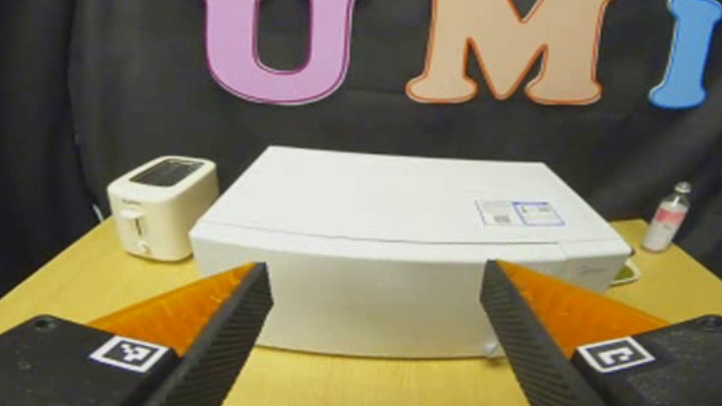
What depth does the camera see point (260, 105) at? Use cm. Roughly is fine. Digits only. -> 71
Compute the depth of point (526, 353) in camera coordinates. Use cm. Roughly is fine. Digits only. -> 11
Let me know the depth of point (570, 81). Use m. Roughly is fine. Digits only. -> 0.62
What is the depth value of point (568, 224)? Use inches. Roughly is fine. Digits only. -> 15
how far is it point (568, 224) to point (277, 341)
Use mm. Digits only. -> 331
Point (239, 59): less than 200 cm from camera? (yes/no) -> yes
